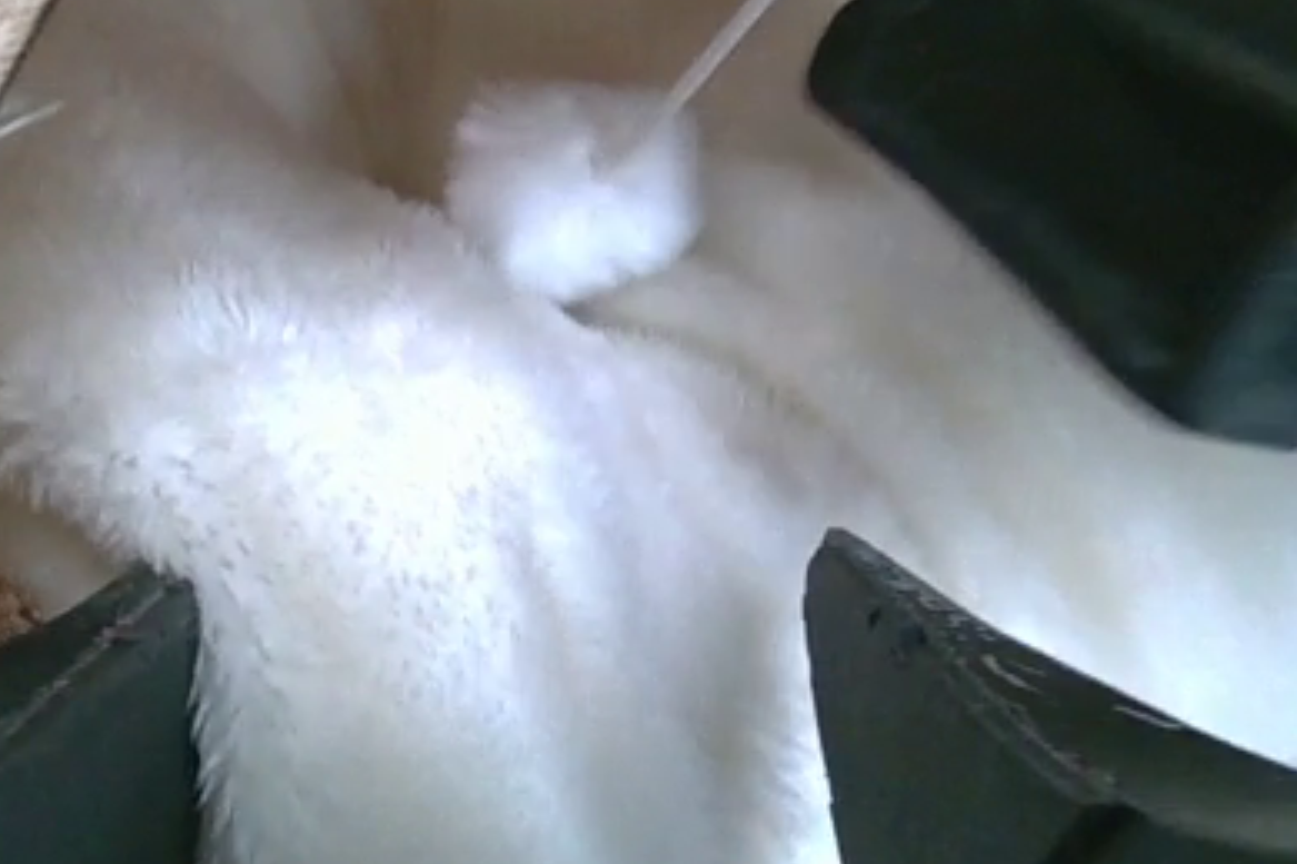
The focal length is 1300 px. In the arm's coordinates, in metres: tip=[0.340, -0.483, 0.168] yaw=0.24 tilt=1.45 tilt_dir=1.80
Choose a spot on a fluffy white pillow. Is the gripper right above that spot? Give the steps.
Fluffy white pillow: pixel (438, 482)
Going straight down, the gripper lands at: (525, 561)
Gap right in the image ≈ -0.011 m
Gap up in the image ≈ 0.005 m
Image right, in the arm's axes = (cos(yaw), sin(yaw)) = (cos(0.24), sin(0.24)) = (0.971, 0.238)
Image up, in the arm's axes = (-sin(yaw), cos(yaw)) = (-0.238, 0.971)
Move = gap right × image right + gap up × image up = -0.011 × (0.971, 0.238) + 0.005 × (-0.238, 0.971) = (-0.012, 0.002) m
New position = tip + move = (0.340, -0.483) + (-0.012, 0.002) = (0.328, -0.481) m
Distance to move = √((-0.012)² + 0.002²) = 0.012 m
Lined up (within 0.02 m)? 0.012 < 0.02, so yes
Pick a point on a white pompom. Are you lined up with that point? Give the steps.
White pompom: pixel (571, 191)
Going straight down, the gripper lands at: (525, 561)
Gap right in the image ≈ 0.007 m
Gap up in the image ≈ 0.067 m
Image right, in the arm's axes = (cos(yaw), sin(yaw)) = (cos(0.24), sin(0.24)) = (0.971, 0.238)
Image up, in the arm's axes = (-sin(yaw), cos(yaw)) = (-0.238, 0.971)
Move = gap right × image right + gap up × image up = 0.007 × (0.971, 0.238) + 0.067 × (-0.238, 0.971) = (-0.009, 0.067) m
New position = tip + move = (0.340, -0.483) + (-0.009, 0.067) = (0.331, -0.416) m
Distance to move = √((-0.009)² + 0.067²) = 0.068 m
Lined up (within 0.02 m)? 0.068 ≥ 0.02, so no
